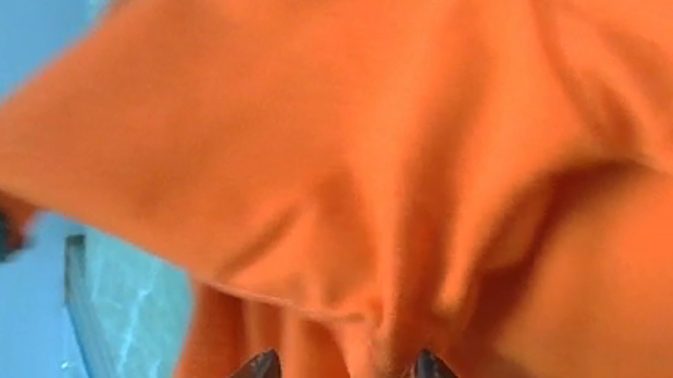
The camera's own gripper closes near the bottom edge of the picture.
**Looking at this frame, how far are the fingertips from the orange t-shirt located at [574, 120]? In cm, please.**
Approximately 6.8 cm

